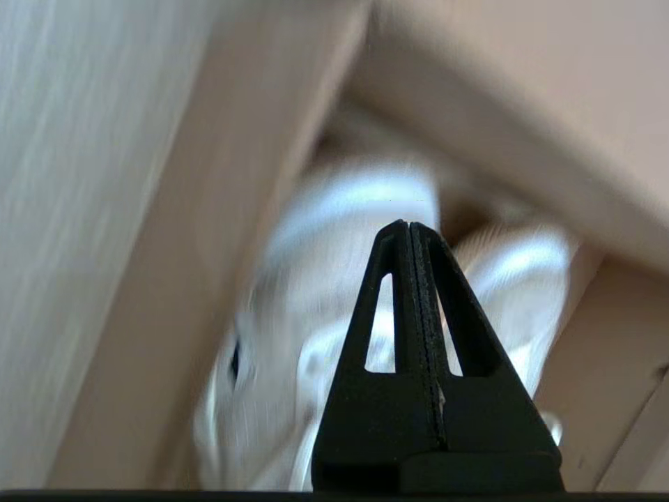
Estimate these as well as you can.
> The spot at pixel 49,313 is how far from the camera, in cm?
~19.1 centimeters
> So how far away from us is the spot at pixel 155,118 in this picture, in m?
~0.182 meters
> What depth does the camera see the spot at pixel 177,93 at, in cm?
~18.2 centimeters
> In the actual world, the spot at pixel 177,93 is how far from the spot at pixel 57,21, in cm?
~4.2 centimeters
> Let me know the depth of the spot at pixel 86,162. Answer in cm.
~17.8 centimeters
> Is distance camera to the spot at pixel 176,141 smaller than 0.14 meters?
no
